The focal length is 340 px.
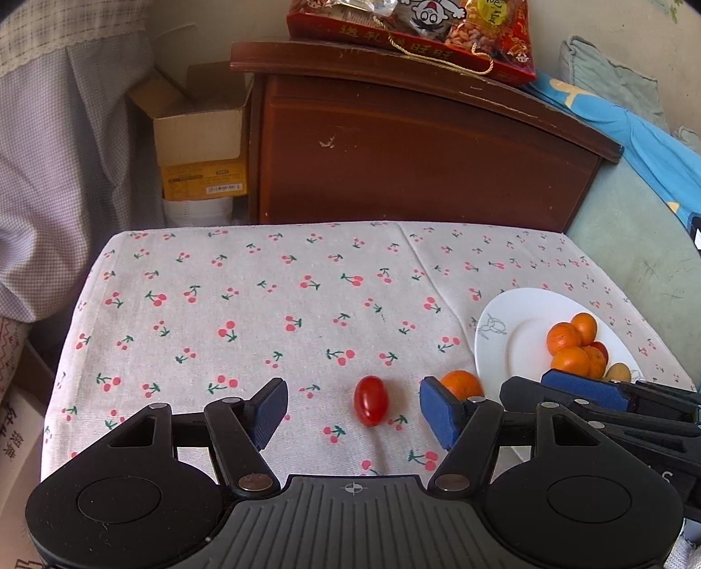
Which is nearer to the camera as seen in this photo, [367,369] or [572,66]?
[367,369]

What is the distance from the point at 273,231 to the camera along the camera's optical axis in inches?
11.60

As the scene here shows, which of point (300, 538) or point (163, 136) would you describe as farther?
point (163, 136)

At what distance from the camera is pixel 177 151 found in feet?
1.236

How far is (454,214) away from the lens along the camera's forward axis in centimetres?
37.9

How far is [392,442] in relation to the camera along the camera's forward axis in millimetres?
177

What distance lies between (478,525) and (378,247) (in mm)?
272

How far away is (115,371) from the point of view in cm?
17.1

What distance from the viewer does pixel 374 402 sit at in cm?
17.8

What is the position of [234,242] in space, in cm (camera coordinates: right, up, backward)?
(-10.0, 3.7, -27.8)

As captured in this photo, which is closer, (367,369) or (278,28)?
(367,369)

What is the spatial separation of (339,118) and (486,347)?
0.234 metres

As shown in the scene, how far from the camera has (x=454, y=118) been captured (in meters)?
0.295

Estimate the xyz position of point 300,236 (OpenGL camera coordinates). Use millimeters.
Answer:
(-44, 43, -298)

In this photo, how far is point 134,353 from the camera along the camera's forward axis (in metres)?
0.184

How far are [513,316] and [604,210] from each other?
28.8 cm

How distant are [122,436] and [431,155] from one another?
0.342m

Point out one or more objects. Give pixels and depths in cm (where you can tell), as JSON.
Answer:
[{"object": "brown wooden cabinet", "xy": [422, 150], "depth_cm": 31.8}, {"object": "red cherry tomato", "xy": [371, 400], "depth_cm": 17.8}, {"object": "red snack bag", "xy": [412, 24], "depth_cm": 37.2}, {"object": "cardboard box", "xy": [201, 141], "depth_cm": 37.8}, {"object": "loose tangerine", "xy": [462, 383], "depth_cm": 18.7}, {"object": "checked curtain", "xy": [61, 150]}]
